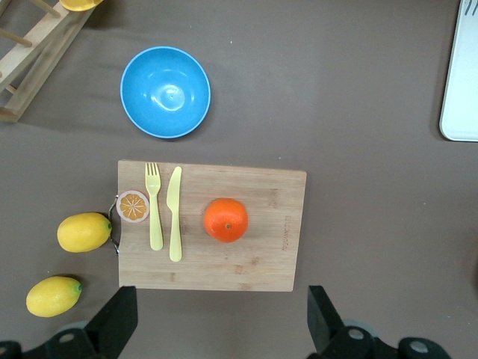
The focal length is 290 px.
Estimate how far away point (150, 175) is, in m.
0.495
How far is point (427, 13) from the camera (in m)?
0.505
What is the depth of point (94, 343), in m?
0.110
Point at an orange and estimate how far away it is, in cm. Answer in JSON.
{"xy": [225, 220], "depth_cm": 47.0}
